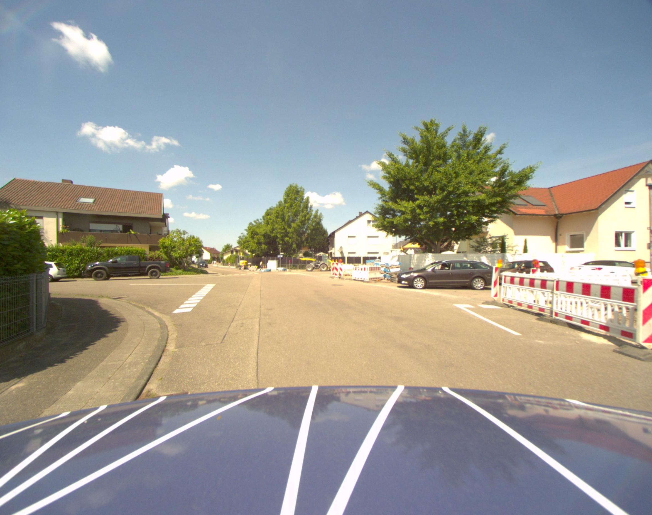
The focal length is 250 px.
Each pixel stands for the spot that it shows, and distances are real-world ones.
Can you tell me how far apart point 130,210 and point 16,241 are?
30.1m

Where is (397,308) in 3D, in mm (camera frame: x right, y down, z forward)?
(2286, 1646, 8351)

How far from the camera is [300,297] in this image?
33.7ft

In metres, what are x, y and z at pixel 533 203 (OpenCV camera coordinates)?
(17.56, -4.58, 22.40)

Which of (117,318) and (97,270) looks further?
(97,270)

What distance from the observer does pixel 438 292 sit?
12598 mm

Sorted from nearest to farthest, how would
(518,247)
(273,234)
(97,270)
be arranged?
(97,270)
(518,247)
(273,234)

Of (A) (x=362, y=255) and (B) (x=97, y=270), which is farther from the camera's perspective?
(A) (x=362, y=255)

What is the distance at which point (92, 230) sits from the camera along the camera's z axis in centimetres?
2681

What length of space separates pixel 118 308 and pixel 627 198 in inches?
1265

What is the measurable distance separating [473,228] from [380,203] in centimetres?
838

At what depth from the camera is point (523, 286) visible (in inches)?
293

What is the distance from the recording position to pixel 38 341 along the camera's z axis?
4.36 meters

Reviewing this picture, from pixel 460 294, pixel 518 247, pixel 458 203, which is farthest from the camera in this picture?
pixel 518 247

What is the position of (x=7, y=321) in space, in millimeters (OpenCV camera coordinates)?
(-5027, 1006, 3773)

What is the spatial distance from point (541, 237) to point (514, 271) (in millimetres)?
9846

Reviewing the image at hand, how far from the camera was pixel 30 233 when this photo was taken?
4.58m

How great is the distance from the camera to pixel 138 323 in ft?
21.6

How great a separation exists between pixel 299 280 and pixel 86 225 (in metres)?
26.0

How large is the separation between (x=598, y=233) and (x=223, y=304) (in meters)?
25.8

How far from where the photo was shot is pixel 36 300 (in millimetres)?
4359

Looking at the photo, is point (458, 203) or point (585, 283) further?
point (458, 203)

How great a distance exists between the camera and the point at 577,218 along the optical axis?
2049 cm
